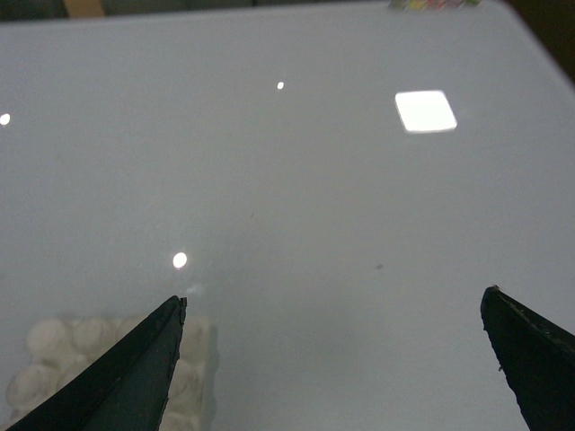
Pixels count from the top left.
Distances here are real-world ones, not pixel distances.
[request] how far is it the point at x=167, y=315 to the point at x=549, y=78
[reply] 59.3 cm
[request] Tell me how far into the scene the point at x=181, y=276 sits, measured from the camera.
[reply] 32.7 cm
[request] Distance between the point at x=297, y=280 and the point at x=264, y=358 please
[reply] 7.4 cm
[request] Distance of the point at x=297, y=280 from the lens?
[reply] 32.5 cm
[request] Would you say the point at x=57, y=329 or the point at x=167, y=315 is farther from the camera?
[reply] The point at x=57, y=329
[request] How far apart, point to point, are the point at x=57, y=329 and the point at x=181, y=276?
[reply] 10.4 cm
